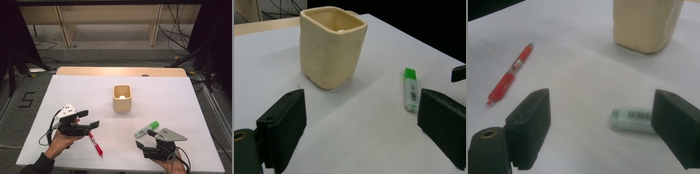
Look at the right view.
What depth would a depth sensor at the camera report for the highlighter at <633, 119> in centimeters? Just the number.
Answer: 16.5
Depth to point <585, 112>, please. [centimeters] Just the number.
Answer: 19.6
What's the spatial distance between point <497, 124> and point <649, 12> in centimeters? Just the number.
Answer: 23.7
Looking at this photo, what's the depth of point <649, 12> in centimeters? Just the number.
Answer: 20.8
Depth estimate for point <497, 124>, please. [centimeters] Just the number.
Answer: 19.9
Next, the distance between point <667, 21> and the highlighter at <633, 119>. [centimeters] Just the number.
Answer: 14.6
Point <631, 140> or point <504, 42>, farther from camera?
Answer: point <504, 42>
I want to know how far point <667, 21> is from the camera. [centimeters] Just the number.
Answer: 21.7
